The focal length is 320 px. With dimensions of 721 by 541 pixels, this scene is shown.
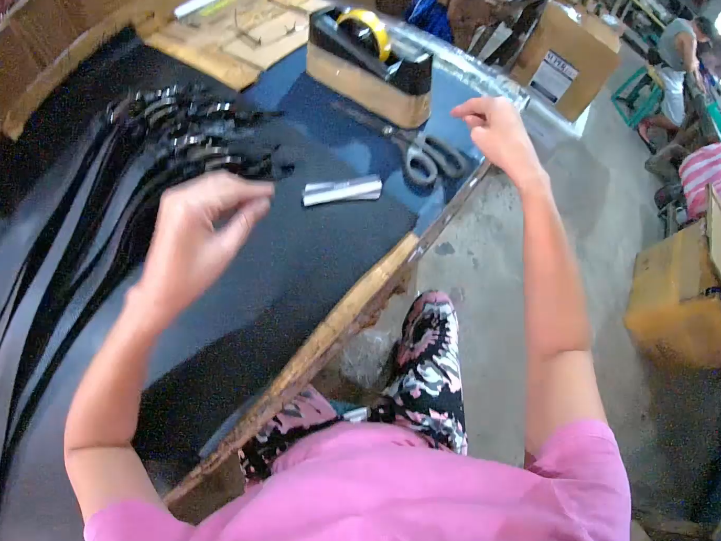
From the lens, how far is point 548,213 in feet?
0.930

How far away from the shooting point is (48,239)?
265 millimetres

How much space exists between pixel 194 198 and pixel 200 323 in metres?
0.157

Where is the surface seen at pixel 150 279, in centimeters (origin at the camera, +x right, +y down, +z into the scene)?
(-15.4, 0.8, 20.1)

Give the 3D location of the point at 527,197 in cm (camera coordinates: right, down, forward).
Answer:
(17.3, -7.1, 29.2)

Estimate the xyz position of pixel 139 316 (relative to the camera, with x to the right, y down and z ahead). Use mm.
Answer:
(-164, 37, 199)

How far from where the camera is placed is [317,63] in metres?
0.395

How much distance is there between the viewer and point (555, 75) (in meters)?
0.863

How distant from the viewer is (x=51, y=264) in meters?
0.261

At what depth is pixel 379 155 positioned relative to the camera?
385mm

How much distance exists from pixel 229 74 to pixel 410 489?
0.592 m

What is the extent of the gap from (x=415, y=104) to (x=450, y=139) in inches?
2.64

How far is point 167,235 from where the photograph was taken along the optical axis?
7.82 inches

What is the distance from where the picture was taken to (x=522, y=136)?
0.281 meters

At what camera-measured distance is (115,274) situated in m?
0.299
